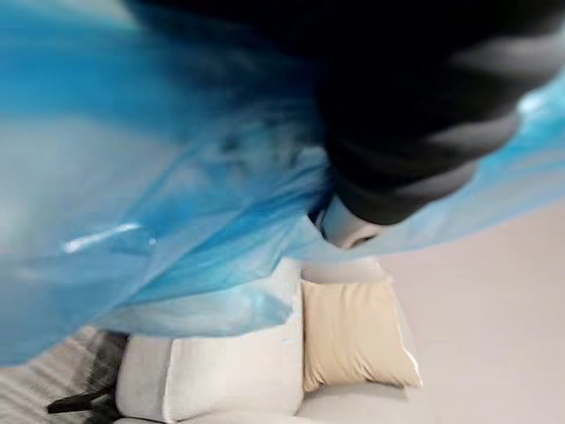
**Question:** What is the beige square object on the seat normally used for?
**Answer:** Cushioning or resting against

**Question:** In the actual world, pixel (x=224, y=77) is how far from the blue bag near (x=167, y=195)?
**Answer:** roughly 39 mm

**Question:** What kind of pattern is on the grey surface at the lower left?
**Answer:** Streaky stripes

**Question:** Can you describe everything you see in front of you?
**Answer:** A translucent blue plastic sheet or bag fills much of the upper view, with a dark ridged part of the gripper in front of it. Below is a pale upholstered sofa with a beige cushion on it. A plain light surface is on the right, and a patch of streaky grey flooring or rug shows at the lower left.

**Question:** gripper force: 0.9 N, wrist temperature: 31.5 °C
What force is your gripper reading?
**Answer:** 0.9 N

